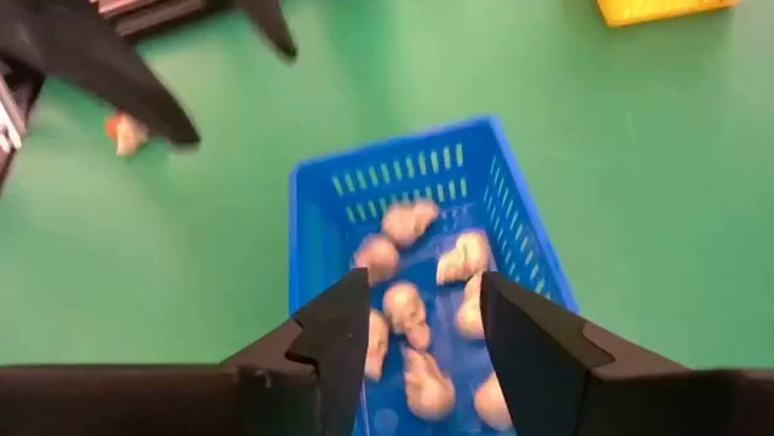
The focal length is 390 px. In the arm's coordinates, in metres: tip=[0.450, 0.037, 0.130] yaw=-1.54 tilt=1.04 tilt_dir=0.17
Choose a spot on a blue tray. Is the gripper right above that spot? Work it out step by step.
Blue tray: at (450, 165)
Where the gripper would land: (462, 385)
Error right in the image ≈ 0.009 m (measured parallel to the ground, though from here the point appears left of the landing spot)
Error up in the image ≈ 0.104 m
Image right, in the arm's axes = (cos(yaw), sin(yaw)) = (cos(-1.54), sin(-1.54)) = (0.031, -1.000)
Image up, in the arm's axes = (-sin(yaw), cos(yaw)) = (1.000, 0.031)
Move = error right × image right + error up × image up = 0.009 × (0.031, -1.000) + 0.104 × (1.000, 0.031) = (0.104, -0.006) m
Target = tip + move = (0.450, 0.037) + (0.104, -0.006) = (0.554, 0.031) m
Length of the move = √(0.104² + (-0.006)²) = 0.104 m
Lined up (within 0.02 m)? 0.104 ≥ 0.02, so no
